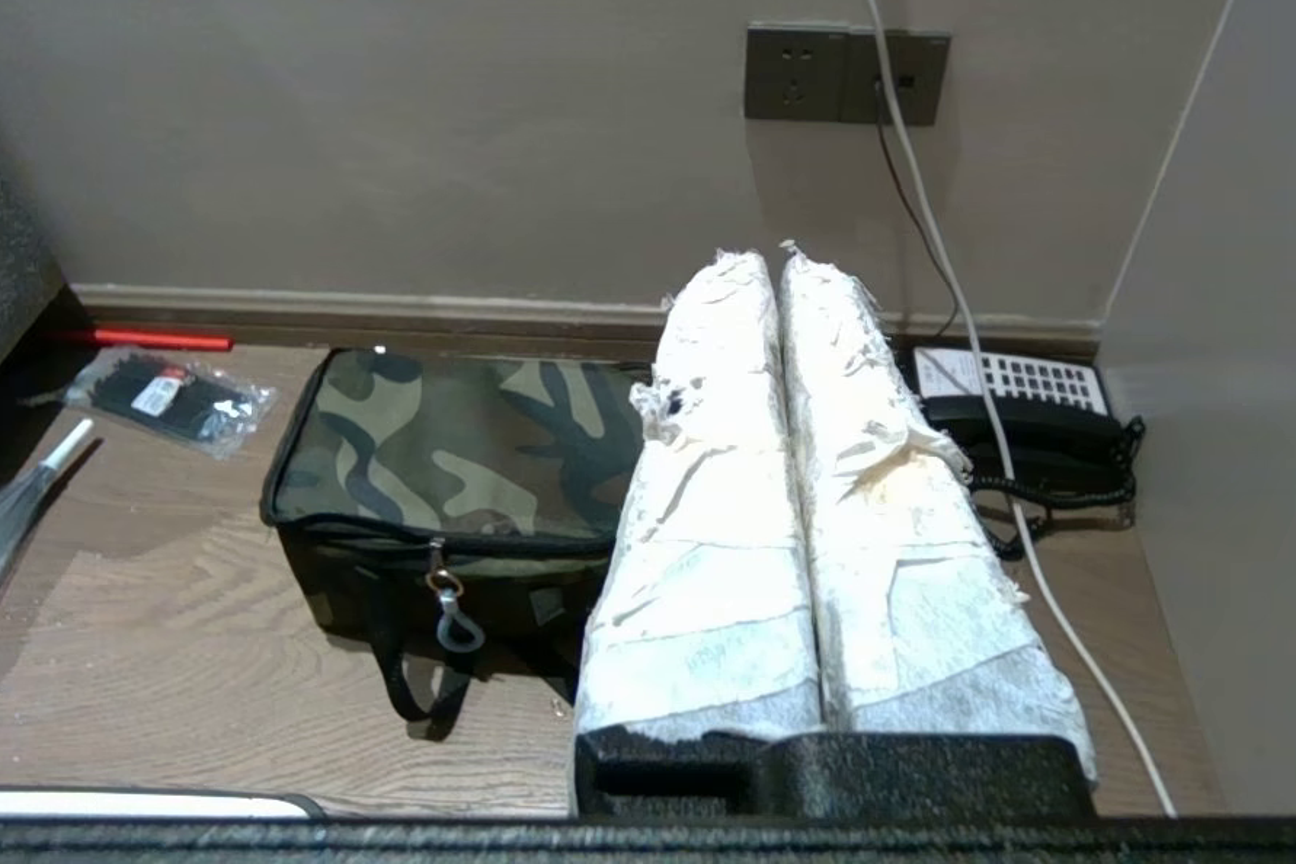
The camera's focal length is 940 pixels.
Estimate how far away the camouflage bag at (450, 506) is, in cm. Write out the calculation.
Physical size: about 30.5 cm
Edge pixels: (437, 723), (459, 358)
Size in pixels = sqrt((459 - 437)^2 + (723 - 358)^2) = 366 px
Depth = focal length * physical size / size in pixels = 940 * 30.5 / 366 = 78.3 cm
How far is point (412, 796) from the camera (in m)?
0.735
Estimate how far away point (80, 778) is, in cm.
73.3
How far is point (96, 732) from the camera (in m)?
0.773
